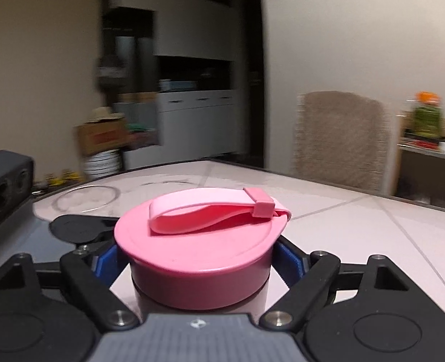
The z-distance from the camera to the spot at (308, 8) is 43.8 in.
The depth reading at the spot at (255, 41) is 112.1 in.
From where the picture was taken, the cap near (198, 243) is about 4.5 in away.
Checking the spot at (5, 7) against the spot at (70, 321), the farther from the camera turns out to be the spot at (5, 7).
